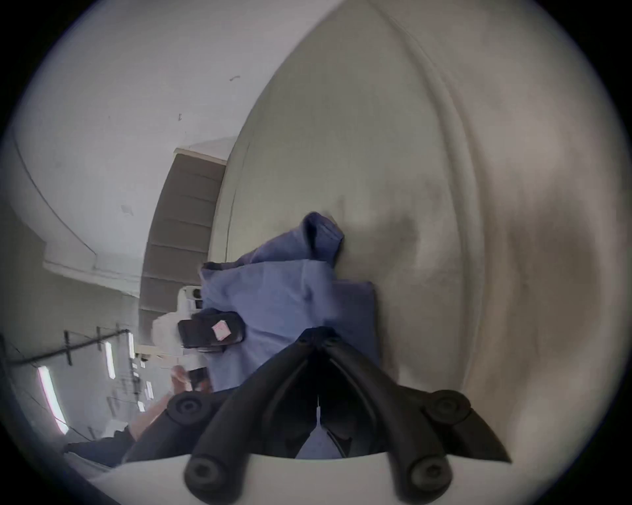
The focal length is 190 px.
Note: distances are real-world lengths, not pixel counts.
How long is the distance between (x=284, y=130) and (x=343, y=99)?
0.142 meters

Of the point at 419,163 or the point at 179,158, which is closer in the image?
the point at 419,163

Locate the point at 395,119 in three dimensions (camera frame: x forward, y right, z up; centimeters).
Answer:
(9.9, 5.5, 9.1)

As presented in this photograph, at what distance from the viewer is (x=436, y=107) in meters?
0.074

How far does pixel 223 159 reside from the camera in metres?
1.079

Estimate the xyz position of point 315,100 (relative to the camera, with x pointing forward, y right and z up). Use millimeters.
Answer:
(192, 0, 199)

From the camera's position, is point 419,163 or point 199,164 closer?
point 419,163

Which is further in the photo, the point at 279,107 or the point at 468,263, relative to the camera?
the point at 279,107

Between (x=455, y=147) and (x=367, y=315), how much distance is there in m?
0.107

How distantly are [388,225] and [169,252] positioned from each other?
1.016 metres

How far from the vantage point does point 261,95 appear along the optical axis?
2.110ft

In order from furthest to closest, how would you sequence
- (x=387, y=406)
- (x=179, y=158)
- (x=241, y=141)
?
(x=179, y=158)
(x=241, y=141)
(x=387, y=406)

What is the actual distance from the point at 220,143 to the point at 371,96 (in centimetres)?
119.6

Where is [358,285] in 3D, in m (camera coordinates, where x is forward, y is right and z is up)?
(0.109, 0.026, -0.020)

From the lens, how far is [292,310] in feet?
0.442

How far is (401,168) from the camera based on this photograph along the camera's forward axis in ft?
0.315

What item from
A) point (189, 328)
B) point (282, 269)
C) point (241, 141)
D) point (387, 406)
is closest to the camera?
point (387, 406)

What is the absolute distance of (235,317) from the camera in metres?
0.185

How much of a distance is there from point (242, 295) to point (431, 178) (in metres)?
0.181

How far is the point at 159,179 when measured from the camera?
1.102 m

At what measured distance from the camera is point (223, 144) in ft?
3.167

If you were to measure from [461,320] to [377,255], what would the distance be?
0.059 m

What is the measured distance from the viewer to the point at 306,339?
91 millimetres
